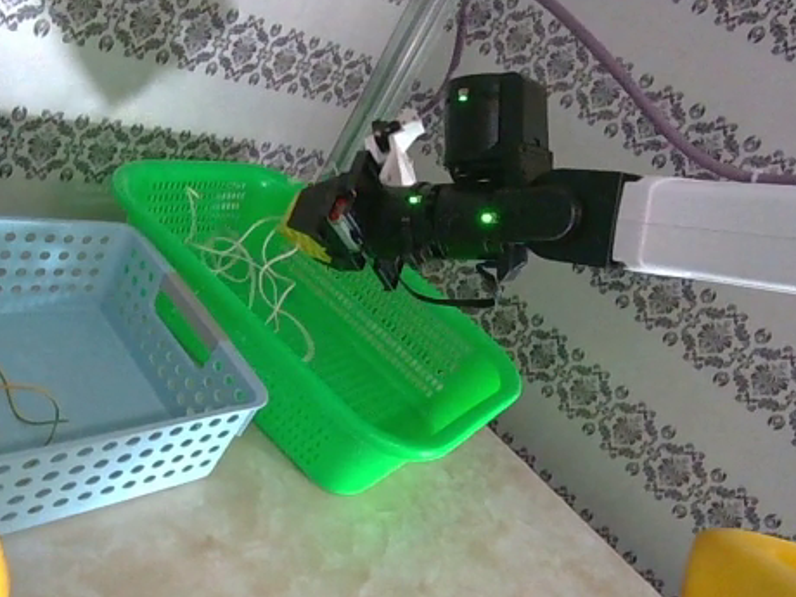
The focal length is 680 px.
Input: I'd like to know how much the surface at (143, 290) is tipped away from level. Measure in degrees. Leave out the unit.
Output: 87
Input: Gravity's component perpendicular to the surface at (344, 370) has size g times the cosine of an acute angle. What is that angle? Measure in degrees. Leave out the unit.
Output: 1
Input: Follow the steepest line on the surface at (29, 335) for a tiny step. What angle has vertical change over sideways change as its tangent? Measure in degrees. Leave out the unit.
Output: 1
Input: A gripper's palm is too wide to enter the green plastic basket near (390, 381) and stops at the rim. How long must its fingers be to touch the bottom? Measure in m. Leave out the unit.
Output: 0.095
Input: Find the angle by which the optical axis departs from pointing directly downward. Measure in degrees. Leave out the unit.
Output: 66
